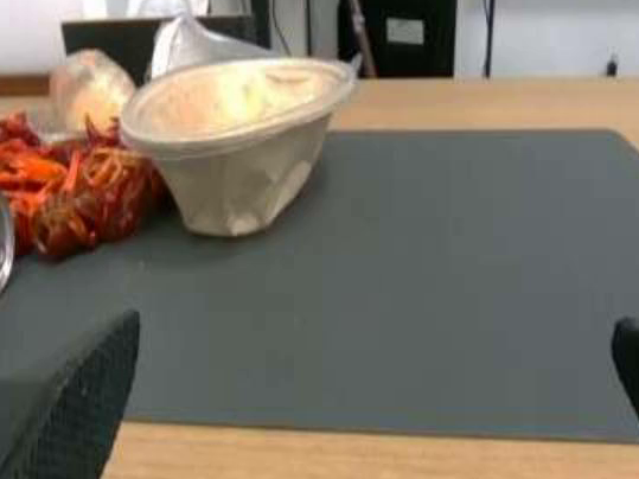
[request] Checking: how far is the spot at pixel (x=364, y=364) from my camera right now?
[reply] 27.6 cm
[request] How far away does the grey mat at (x=466, y=280) sit from the point where this was shot?
[reply] 34.0 cm
[request] Please tell me the depth of the spot at pixel (x=269, y=470) as seen from the camera.
[reply] 22.3 cm
